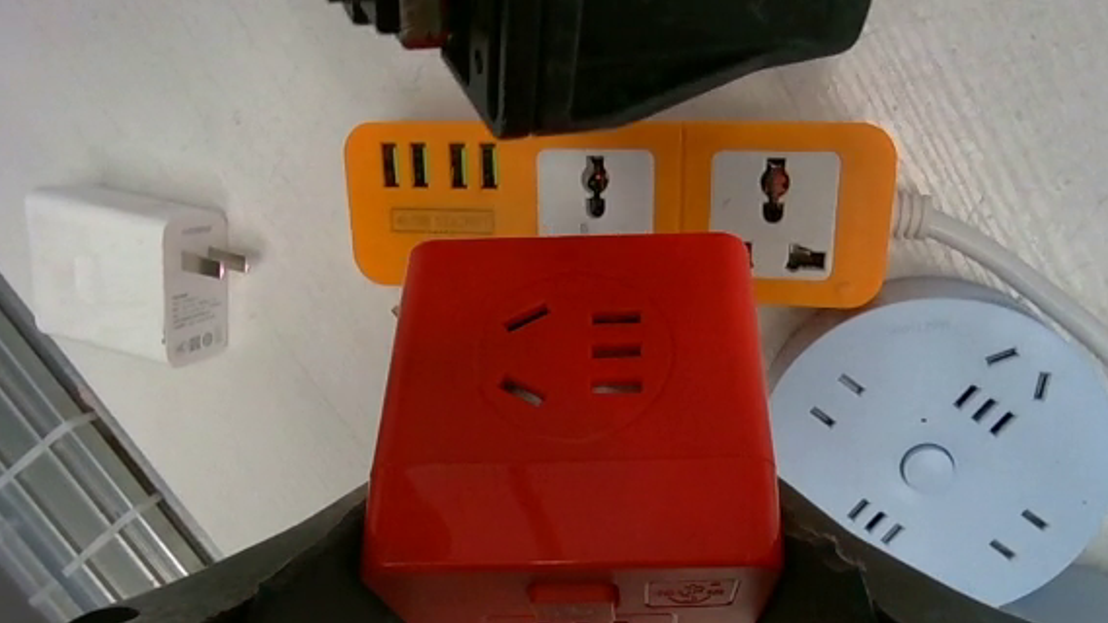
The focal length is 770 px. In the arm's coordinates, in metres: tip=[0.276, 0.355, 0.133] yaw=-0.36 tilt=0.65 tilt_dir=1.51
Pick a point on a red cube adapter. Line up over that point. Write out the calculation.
Red cube adapter: at (575, 481)
Where the gripper would land: (585, 481)
Gap right in the image ~ 0.009 m
Gap up in the image ~ 0.016 m
Image right, in the arm's axes = (cos(yaw), sin(yaw)) = (cos(-0.36), sin(-0.36)) = (0.936, -0.352)
Image up, in the arm's axes = (-sin(yaw), cos(yaw)) = (0.352, 0.936)
Move = gap right * image right + gap up * image up = 0.009 * (0.936, -0.352) + 0.016 * (0.352, 0.936) = (0.014, 0.012) m
Target = tip + move = (0.276, 0.355) + (0.014, 0.012) = (0.290, 0.367) m
Distance to move = sqrt(0.014**2 + 0.012**2) = 0.018 m
Lined up already (within 0.02 m)? 0.018 < 0.02, so yes
